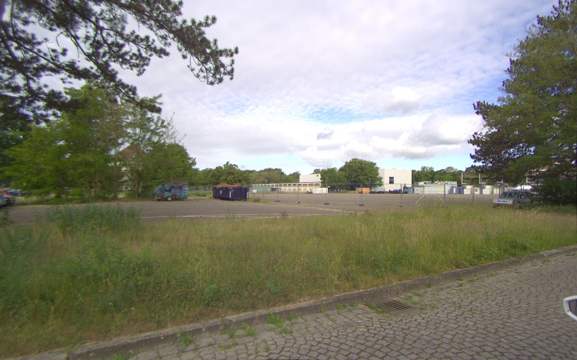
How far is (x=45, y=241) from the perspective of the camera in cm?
562

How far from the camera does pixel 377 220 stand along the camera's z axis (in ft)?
29.3

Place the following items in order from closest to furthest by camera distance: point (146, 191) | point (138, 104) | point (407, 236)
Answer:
point (407, 236), point (138, 104), point (146, 191)

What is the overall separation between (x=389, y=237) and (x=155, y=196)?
1048 inches

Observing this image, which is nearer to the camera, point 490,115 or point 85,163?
point 490,115

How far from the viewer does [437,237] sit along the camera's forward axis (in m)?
6.93

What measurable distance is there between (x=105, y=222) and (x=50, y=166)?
70.0ft

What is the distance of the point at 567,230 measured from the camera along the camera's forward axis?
9.38 meters

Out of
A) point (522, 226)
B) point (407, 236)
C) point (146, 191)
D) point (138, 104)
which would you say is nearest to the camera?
point (407, 236)

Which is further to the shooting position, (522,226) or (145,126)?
(145,126)

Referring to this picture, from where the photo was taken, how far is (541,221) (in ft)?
27.3

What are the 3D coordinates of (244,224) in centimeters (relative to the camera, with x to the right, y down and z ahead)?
(-139, 122, 883)

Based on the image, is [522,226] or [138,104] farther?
[138,104]

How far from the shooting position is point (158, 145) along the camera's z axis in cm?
2652

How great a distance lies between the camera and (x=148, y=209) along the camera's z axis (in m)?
15.2

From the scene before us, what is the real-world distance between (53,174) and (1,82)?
666 inches

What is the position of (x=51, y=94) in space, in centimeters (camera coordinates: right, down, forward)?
(-907, -322, 1123)

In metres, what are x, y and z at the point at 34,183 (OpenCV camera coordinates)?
(-22.07, 0.12, 25.49)

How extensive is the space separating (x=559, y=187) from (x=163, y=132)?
3440 cm

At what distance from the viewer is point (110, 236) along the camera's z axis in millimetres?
6473

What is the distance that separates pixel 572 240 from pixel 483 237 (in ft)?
12.9

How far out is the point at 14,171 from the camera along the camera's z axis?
23.3 meters

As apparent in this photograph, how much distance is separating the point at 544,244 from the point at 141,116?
96.2 ft
